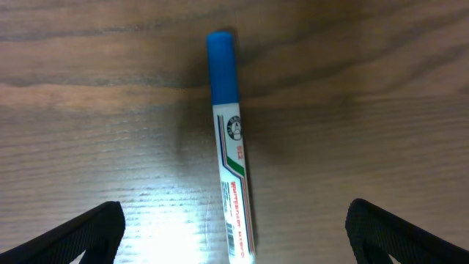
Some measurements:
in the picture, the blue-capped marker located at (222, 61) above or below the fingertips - above
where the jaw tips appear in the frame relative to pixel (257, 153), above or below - below
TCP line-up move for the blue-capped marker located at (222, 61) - 0.006 metres left, 0.052 metres up
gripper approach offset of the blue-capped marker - 0.061 metres
